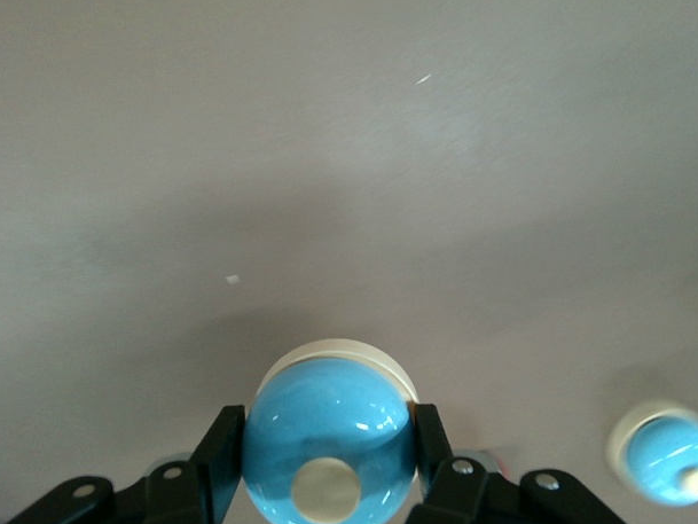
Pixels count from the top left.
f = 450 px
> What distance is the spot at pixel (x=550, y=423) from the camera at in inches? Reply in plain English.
Approximately 12.0 inches.
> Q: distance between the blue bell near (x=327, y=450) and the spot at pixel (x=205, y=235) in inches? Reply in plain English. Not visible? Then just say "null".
Estimated: 7.2 inches.
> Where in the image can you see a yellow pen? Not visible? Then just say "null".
null
